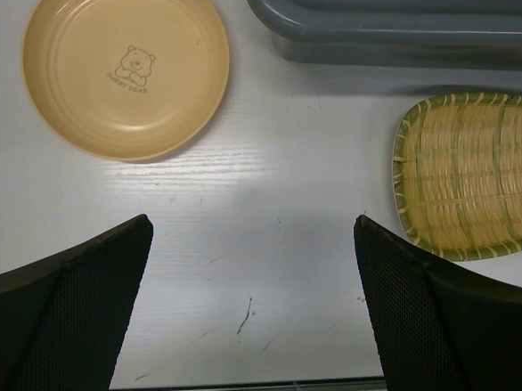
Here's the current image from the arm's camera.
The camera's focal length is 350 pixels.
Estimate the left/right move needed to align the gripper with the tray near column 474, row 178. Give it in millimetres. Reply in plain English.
Centering the tool tip on the tray near column 474, row 178 calls for a sideways translation of 227 mm right.
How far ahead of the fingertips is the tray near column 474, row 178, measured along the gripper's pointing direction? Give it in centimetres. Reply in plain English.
Moving straight along its axis, the tool tip reaches the level of the tray near column 474, row 178 after 15.6 cm.
